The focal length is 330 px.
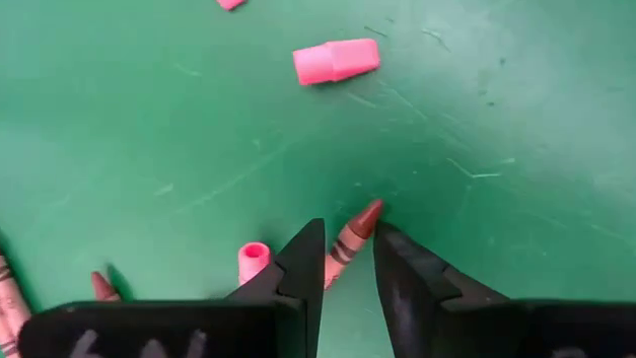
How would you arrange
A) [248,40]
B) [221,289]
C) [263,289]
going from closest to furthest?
[263,289]
[248,40]
[221,289]

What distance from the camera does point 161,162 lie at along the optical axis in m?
0.14

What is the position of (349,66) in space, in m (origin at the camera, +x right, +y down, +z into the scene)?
(0.010, -0.036, 0.105)

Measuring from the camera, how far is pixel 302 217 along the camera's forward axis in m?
0.13

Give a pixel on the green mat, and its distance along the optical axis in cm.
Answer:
[478, 97], 10.5 cm

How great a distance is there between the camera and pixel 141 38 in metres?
0.13

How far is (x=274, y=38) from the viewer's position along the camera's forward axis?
0.379 ft

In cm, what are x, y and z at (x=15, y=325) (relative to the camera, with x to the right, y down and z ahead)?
(-14.1, 6.8, 15.2)

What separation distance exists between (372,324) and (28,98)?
0.18 m

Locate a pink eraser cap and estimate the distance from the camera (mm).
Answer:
[253,262], 115 mm

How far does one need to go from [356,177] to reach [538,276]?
0.226 ft

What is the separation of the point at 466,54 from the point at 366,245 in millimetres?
72

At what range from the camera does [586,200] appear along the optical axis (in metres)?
0.10

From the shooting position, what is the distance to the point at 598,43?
9.3cm

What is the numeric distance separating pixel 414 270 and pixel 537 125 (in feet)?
0.22

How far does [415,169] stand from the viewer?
11.4cm

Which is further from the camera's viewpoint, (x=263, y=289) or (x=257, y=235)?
(x=257, y=235)

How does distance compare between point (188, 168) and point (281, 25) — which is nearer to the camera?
point (281, 25)

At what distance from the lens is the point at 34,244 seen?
0.17m
